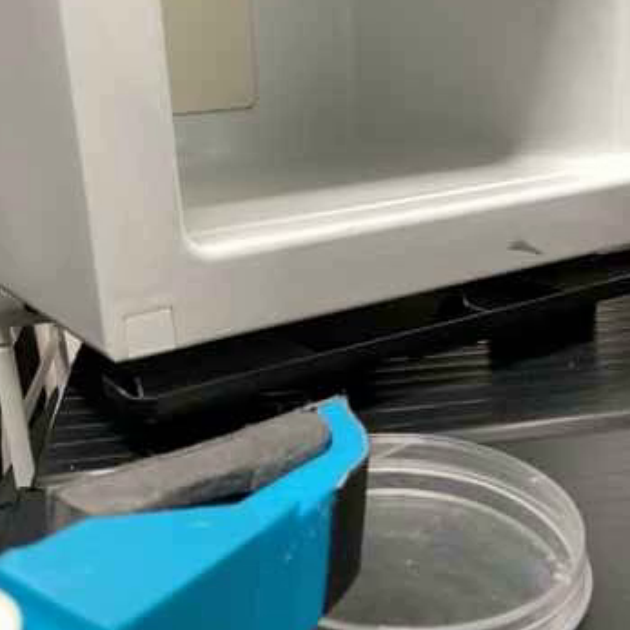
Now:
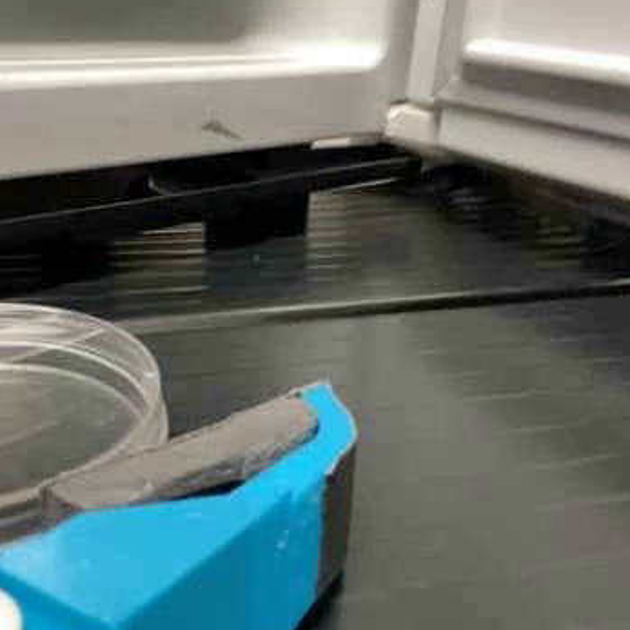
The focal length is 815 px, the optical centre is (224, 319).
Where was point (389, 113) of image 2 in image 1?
out of view
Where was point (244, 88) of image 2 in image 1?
[544, 208]
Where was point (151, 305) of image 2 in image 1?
[486, 414]
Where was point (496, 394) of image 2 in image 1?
out of view
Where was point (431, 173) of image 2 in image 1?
out of view
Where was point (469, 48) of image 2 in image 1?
out of view
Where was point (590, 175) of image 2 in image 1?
out of view
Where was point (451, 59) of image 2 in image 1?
out of view
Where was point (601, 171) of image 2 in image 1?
out of view
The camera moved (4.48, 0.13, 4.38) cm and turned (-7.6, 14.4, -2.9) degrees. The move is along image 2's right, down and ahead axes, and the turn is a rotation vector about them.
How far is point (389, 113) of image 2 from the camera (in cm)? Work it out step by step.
Match in image 1: out of view, so can't triangulate
Estimated depth ≈ 40.8 cm
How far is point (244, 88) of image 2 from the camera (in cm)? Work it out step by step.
Match in image 1: (544, 208)
Lens distortion: small
With the camera's turn undone = (544, 208) rotated by (7.6, -14.4, 2.9) degrees = (337, 116)
Disparity in x = 337 − 244 = 93 px
Pixels from centre = 337 − 224 = 113 px
Depth = (focal length × move right − pixels from centre × move ahead) ÷ disparity = (815 × 4.48 − 113 × 4.38) ÷ 93 = (3651.2 − 494.94) ÷ 93 = 3156.26 ÷ 93 = 33.9 cm
